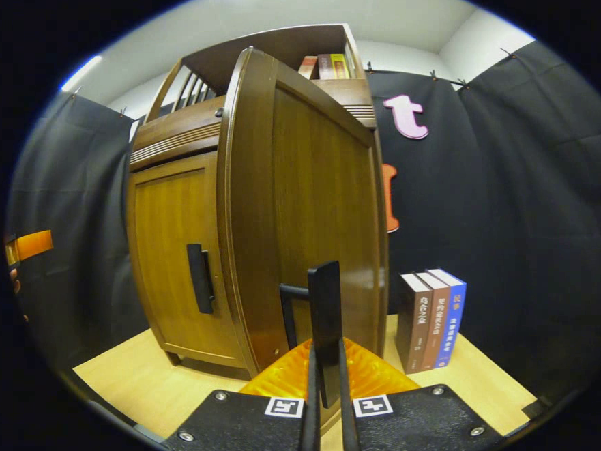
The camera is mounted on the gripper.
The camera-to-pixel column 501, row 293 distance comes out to 637 mm.
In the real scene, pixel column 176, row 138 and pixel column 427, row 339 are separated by 786 mm, point to point.
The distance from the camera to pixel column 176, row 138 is 406 mm.
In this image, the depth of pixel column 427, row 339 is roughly 380 mm.
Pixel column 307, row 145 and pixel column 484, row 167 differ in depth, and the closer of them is pixel column 307, row 145.
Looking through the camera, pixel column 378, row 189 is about 360 mm away.
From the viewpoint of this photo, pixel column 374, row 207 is 358 mm away.
